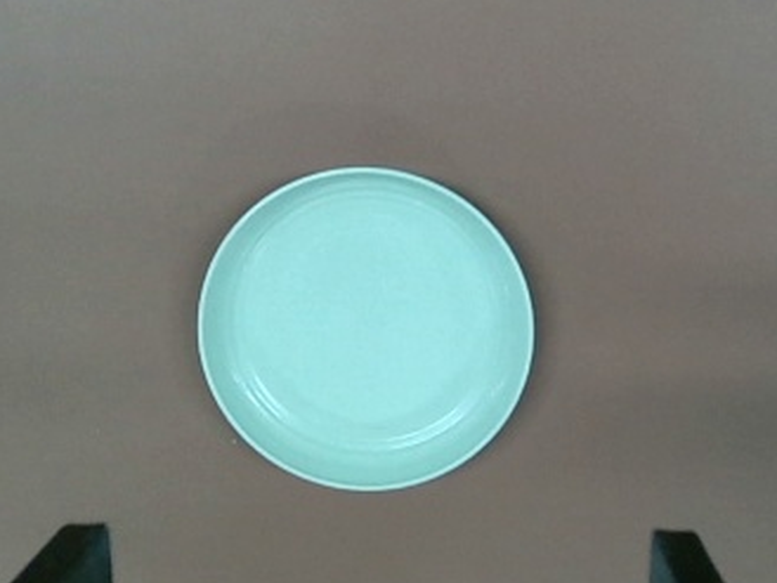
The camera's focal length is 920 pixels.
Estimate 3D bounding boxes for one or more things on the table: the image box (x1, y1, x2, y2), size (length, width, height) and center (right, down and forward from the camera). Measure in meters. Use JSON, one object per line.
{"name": "mint green plate", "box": [198, 168, 534, 491], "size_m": [0.194, 0.193, 0.019], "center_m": [-0.012, 0.023, 0.561]}

